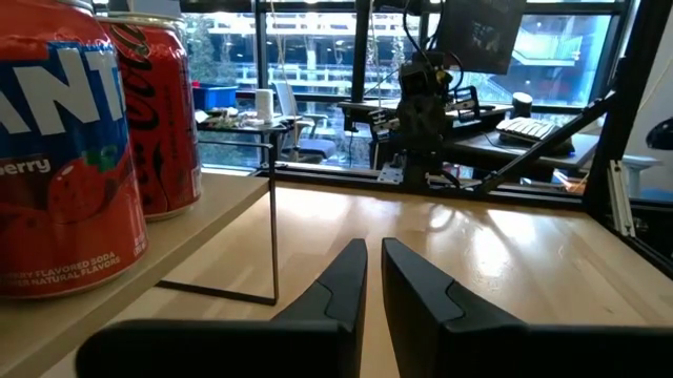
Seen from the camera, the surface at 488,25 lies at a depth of 111.8 centimeters.
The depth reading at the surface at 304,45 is 319.6 centimeters.
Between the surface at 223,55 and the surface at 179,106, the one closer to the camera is the surface at 179,106.
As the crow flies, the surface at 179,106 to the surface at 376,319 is 28.1 centimeters.
